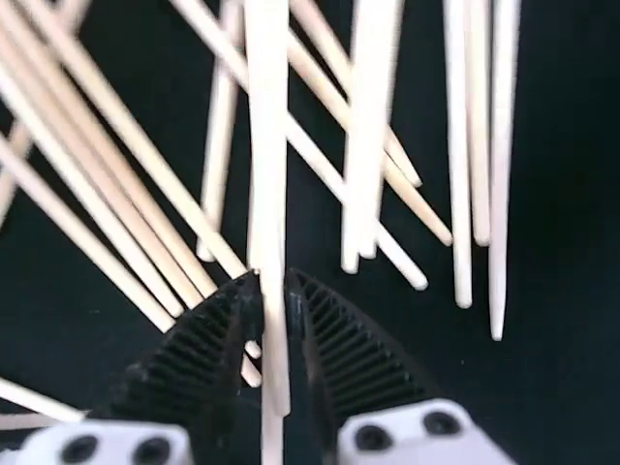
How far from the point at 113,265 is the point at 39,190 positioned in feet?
0.11

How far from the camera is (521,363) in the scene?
17.5 centimetres

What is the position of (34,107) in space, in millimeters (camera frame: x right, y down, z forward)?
(-86, -38, 132)

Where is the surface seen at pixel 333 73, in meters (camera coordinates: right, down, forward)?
(0.005, -0.050, 0.137)

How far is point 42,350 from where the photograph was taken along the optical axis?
162 mm

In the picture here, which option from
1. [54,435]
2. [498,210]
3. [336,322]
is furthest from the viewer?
[498,210]

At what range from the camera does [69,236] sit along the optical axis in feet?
0.49

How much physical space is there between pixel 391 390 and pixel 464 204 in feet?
0.28

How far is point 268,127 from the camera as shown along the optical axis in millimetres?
132

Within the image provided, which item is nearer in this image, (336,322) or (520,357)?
(336,322)

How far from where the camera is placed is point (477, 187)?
151mm

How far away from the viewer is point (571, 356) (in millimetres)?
175

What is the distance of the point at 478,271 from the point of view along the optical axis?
0.533 ft

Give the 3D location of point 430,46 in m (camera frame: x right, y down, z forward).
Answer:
(0.035, -0.058, 0.136)

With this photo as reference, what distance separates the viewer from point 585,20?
135 mm

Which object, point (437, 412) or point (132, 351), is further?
point (132, 351)

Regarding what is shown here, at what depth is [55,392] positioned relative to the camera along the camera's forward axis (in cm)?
16.7

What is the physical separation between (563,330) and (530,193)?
5.9cm

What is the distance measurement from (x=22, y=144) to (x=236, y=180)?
0.07 metres

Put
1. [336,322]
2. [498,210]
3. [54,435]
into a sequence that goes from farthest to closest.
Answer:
[498,210] → [336,322] → [54,435]

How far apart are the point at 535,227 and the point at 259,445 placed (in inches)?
5.53

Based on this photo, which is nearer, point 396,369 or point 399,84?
point 396,369

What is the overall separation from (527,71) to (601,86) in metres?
0.03
